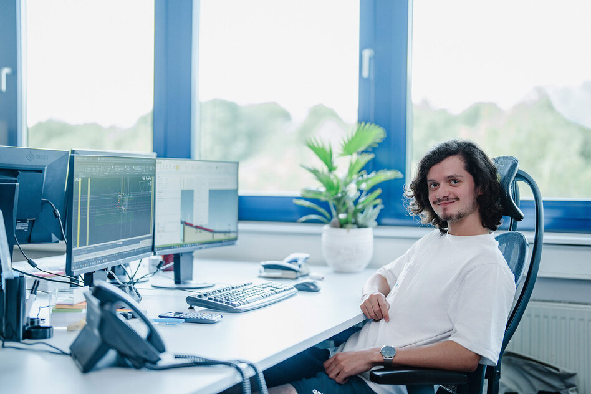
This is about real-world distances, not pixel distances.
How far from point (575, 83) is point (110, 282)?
7.02 feet

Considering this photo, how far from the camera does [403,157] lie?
263 centimetres

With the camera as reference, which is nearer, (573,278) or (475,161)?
(475,161)

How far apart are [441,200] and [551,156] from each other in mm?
1080

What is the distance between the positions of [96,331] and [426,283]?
2.96ft

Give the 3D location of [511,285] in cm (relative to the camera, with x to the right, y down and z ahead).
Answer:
(58, 24, 140)

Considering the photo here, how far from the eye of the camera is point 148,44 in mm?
3164

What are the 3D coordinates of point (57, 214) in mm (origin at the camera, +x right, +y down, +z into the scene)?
(-847, 61, 1858)

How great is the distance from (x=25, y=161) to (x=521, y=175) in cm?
160

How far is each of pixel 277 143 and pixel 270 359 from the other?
1.81 meters

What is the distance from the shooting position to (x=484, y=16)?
8.18ft

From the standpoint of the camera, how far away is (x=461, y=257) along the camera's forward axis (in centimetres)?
149

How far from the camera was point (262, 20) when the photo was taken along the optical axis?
2.94m

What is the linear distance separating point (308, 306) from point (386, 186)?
1.13 meters

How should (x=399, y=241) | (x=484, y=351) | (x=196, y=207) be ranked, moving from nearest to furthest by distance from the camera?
(x=484, y=351)
(x=196, y=207)
(x=399, y=241)

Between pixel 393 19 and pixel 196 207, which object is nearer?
pixel 196 207

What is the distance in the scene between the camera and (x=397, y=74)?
263 cm

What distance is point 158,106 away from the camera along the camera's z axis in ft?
10.2

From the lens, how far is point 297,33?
285cm

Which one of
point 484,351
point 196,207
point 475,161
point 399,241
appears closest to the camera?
point 484,351

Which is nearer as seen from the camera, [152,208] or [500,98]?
[152,208]

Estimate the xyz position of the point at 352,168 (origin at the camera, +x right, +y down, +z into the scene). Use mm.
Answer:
(260, -129, 2383)

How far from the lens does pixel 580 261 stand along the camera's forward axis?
2160 mm
